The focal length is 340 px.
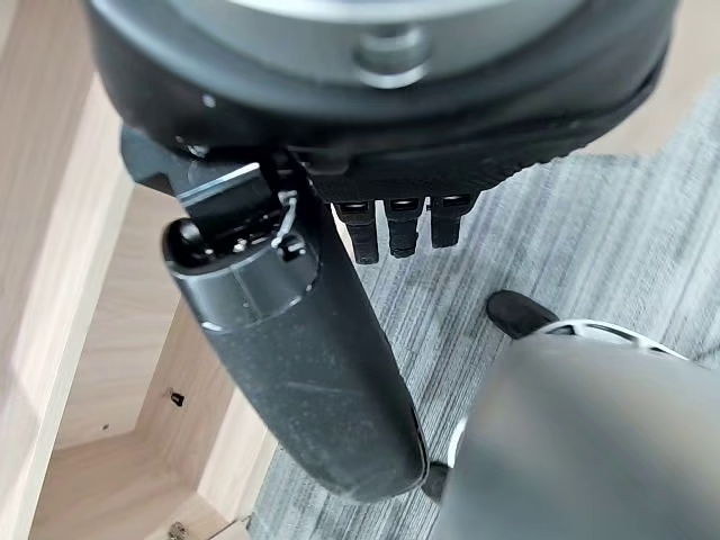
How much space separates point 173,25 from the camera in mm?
43

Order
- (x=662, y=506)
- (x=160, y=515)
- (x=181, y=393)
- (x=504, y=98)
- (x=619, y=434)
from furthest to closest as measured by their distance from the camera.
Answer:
(x=181, y=393), (x=160, y=515), (x=619, y=434), (x=662, y=506), (x=504, y=98)

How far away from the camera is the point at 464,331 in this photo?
0.61 metres

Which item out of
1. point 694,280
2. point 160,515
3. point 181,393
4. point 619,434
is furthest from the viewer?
point 181,393

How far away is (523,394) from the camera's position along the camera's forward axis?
0.522ft

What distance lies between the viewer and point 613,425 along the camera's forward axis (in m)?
0.12

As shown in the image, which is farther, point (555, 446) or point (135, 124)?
point (555, 446)

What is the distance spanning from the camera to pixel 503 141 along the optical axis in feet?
0.20

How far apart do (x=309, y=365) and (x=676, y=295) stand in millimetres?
617

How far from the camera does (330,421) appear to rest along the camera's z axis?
9.0 cm

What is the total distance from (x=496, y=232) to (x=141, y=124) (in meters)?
0.61

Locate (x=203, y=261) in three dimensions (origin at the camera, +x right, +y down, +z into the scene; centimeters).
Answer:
(-3.2, -0.4, 7.1)

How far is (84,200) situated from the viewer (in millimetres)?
326

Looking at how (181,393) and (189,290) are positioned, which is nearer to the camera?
(189,290)

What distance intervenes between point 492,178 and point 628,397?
11.9 cm

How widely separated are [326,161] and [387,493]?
0.10 m

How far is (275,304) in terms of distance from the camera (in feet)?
0.23

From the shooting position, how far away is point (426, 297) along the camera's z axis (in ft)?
2.10

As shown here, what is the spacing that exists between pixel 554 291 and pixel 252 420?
23.32 inches

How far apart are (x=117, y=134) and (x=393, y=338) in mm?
514

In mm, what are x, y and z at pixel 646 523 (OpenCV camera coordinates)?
(81, 68, 95)

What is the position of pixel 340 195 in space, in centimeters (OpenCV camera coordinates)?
(-0.4, -2.0, 7.9)

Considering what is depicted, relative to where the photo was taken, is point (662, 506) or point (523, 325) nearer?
point (662, 506)
